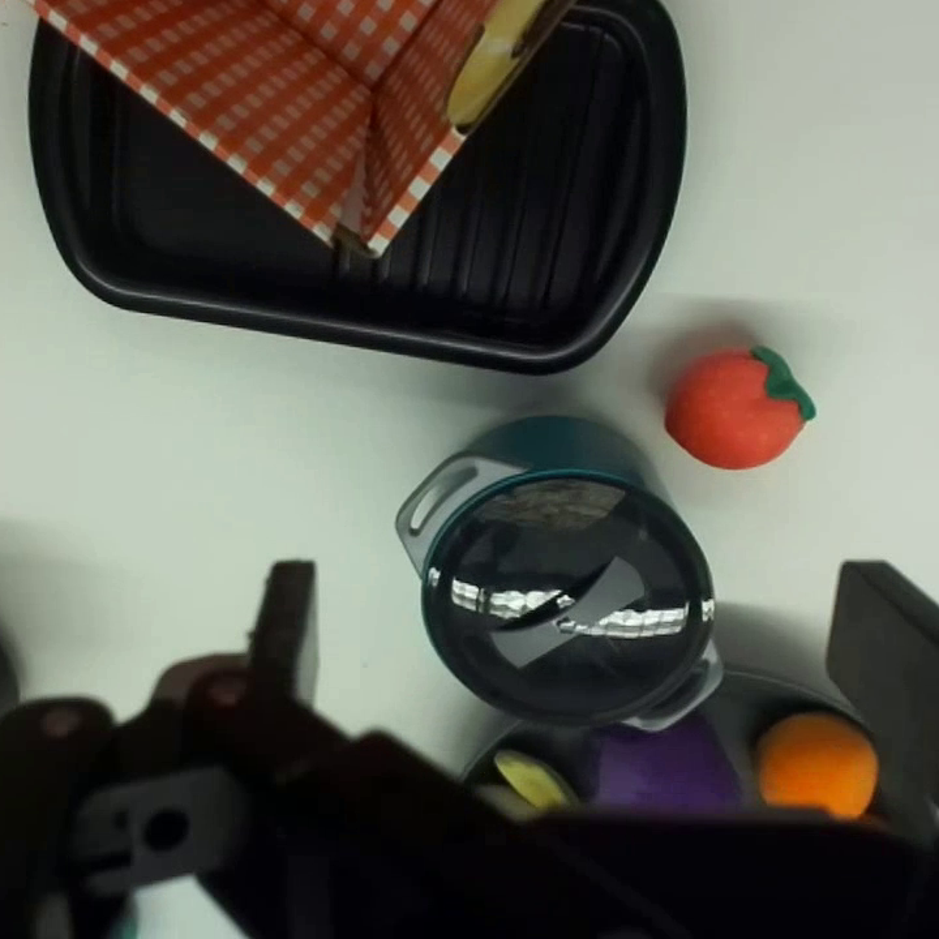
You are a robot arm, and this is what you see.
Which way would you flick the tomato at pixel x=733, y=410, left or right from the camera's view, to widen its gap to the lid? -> right
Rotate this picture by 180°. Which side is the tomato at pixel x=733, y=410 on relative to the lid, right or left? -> left
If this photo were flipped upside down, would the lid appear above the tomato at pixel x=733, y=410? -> yes
